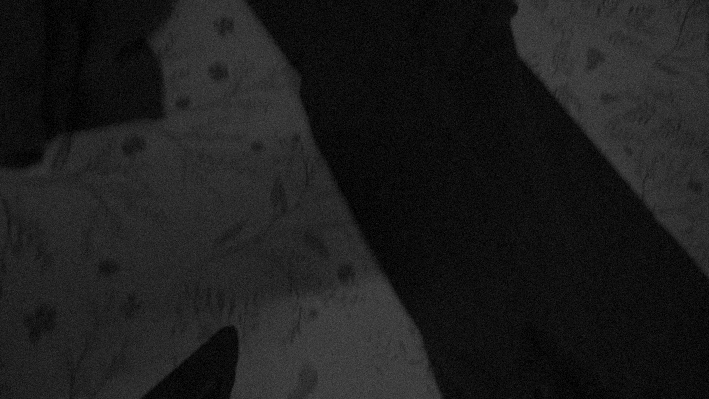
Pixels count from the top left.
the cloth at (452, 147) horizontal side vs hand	Right
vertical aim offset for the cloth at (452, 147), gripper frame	0.010 m up
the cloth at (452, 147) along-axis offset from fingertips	0.146 m
